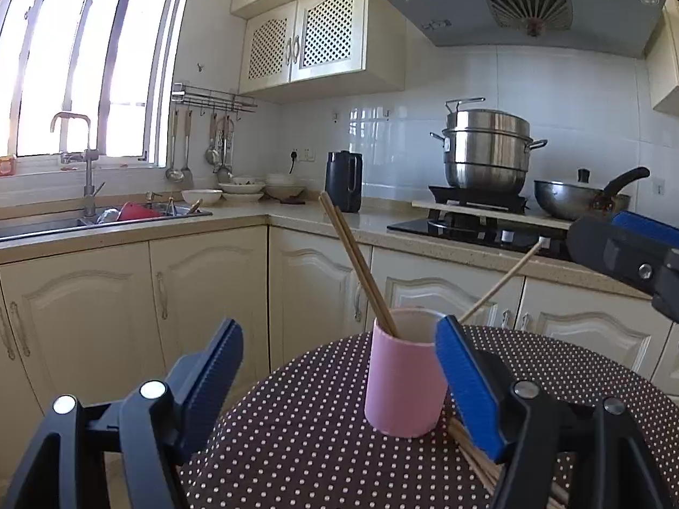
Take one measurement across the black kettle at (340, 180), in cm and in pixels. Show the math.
Actual size ≈ 14.1 cm
Edges: (324, 180), (362, 182)
Size in pixels = √((362 − 324)² + (182 − 180)²) = 38 px
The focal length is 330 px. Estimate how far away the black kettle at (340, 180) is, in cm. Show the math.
Depth = focal length × actual size / size in pixels = 330 × 14.1 / 38 = 122.4 cm
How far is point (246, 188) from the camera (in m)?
1.462
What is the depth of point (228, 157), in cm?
156.8
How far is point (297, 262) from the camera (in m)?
1.061
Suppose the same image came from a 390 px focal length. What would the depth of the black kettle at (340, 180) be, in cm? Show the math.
Depth = focal length × actual size / size in pixels = 390 × 14.1 / 38 = 144.7 cm
